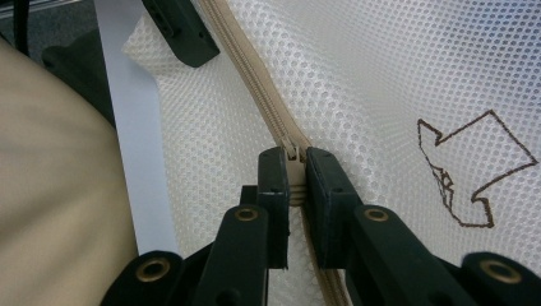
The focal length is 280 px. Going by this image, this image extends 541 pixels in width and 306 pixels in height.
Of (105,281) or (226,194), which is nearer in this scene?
(226,194)

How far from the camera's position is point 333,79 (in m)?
0.105

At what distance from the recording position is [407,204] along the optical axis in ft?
0.353

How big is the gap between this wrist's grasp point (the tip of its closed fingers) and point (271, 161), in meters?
0.025

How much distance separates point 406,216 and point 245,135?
73mm

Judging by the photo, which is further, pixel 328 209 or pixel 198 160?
pixel 198 160

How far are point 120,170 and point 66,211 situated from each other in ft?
0.147

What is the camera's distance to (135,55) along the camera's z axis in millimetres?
165

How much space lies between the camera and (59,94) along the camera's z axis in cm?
21.7

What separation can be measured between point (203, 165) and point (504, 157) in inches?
5.64

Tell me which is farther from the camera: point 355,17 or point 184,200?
point 355,17

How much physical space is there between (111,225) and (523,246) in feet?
0.768

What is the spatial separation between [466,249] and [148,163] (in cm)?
17.6

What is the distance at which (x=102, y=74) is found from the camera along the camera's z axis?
0.845ft

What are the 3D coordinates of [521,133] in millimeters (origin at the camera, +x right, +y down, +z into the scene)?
(119, -9, 130)

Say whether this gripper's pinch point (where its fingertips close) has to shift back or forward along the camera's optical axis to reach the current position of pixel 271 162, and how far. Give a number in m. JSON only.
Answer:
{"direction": "back", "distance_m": 0.025}

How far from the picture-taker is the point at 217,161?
0.438ft

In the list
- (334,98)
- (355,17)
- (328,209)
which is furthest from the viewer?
(355,17)

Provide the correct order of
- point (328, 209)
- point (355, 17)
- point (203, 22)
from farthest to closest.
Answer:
point (355, 17), point (203, 22), point (328, 209)

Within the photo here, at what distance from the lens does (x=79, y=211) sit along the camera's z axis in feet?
0.617

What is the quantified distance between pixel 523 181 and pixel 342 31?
119 mm

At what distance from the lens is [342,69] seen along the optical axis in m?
0.120

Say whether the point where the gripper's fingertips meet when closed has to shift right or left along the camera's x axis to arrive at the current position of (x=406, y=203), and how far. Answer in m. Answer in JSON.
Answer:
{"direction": "right", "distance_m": 0.044}

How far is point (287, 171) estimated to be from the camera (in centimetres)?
9.4

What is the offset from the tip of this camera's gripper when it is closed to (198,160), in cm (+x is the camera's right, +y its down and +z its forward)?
(-4.5, -0.3, 2.7)

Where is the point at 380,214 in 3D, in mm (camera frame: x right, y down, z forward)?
(27, 15, 67)

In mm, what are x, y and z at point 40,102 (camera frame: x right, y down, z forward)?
(-172, -38, 206)
